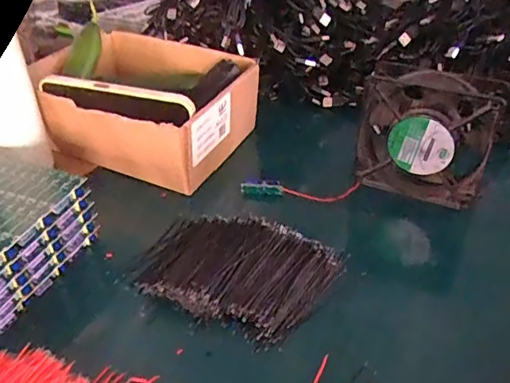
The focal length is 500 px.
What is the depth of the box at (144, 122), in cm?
56.6
